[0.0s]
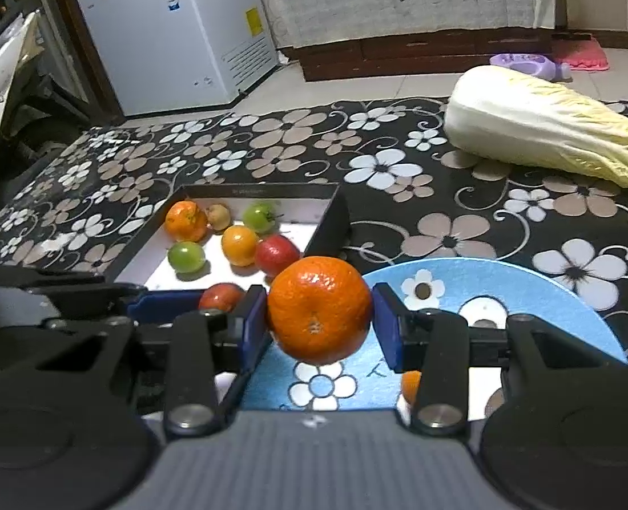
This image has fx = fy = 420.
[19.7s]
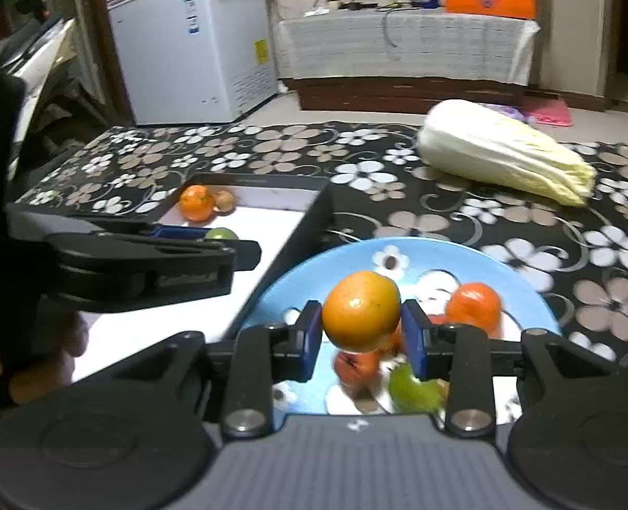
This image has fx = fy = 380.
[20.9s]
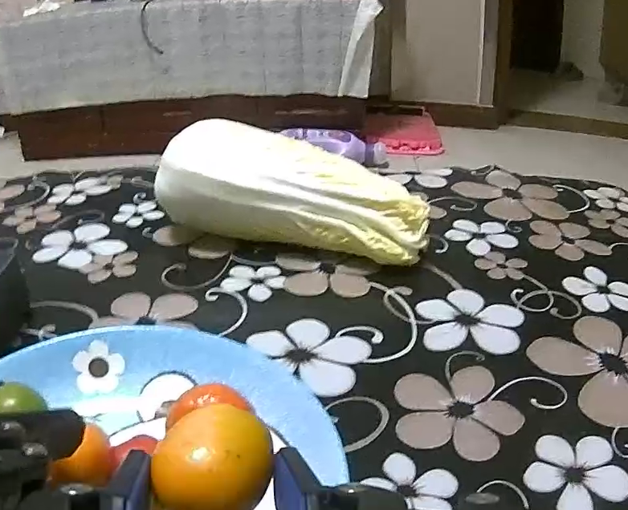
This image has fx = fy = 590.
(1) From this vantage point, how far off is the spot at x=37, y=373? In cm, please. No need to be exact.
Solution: 28 cm
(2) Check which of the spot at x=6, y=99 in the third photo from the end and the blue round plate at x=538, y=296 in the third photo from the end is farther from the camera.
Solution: The spot at x=6, y=99 in the third photo from the end
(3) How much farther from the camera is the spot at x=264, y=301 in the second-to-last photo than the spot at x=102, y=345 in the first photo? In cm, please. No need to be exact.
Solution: 19 cm
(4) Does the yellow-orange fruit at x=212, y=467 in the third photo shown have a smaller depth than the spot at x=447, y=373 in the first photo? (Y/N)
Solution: N
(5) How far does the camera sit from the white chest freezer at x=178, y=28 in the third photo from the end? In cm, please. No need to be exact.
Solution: 167 cm
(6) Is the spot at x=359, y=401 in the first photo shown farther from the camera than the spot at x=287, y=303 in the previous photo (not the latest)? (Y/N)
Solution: N
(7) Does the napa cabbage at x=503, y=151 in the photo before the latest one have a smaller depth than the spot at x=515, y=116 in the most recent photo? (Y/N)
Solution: Y
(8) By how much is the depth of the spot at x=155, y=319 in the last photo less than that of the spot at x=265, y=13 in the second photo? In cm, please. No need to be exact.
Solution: 157 cm
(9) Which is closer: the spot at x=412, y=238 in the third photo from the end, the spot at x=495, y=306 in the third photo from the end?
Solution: The spot at x=495, y=306 in the third photo from the end
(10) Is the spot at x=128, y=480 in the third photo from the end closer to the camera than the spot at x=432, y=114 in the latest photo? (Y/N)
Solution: Y
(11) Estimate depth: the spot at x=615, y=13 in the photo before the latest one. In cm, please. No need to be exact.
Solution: 121 cm
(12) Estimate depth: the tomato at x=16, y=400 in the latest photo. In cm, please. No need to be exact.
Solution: 20 cm
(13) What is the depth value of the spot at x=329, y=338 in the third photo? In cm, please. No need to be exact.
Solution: 36 cm
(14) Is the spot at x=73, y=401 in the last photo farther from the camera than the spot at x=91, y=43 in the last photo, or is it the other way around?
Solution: The spot at x=91, y=43 in the last photo
